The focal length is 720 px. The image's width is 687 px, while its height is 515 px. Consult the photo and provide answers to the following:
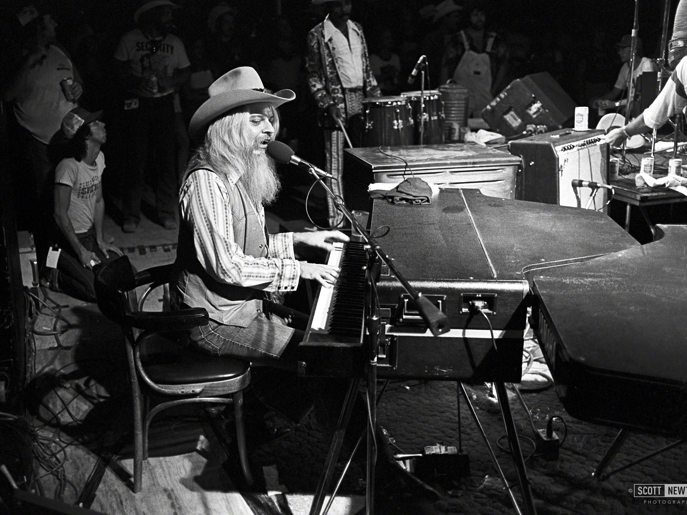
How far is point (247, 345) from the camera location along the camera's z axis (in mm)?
2637

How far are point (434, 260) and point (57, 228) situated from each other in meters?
3.12

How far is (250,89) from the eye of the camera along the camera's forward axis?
8.93 feet

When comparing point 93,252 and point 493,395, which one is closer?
point 493,395

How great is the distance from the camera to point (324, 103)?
5.94 m

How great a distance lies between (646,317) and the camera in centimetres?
190

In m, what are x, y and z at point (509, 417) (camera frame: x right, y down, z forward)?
(0.51, 0.49, 2.19)

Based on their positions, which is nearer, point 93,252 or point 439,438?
point 439,438

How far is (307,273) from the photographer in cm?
251

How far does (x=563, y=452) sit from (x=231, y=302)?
4.92 ft

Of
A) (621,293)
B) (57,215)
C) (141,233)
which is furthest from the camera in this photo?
(141,233)

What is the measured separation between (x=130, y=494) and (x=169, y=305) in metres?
0.91

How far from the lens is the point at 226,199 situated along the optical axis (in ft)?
8.50

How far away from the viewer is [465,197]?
11.0 ft

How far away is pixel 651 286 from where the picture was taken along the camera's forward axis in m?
2.13

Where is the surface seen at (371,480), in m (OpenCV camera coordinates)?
(0.08, 0.68, 2.18)

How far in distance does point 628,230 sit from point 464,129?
2.40m

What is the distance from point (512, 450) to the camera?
7.11 feet

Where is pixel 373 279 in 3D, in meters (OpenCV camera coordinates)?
(0.09, 0.06, 2.08)

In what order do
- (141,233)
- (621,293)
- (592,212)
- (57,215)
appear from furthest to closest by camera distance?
(141,233) > (57,215) > (592,212) > (621,293)

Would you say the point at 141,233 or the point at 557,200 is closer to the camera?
the point at 557,200

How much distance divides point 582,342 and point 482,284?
434 millimetres

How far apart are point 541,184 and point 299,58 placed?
3254mm
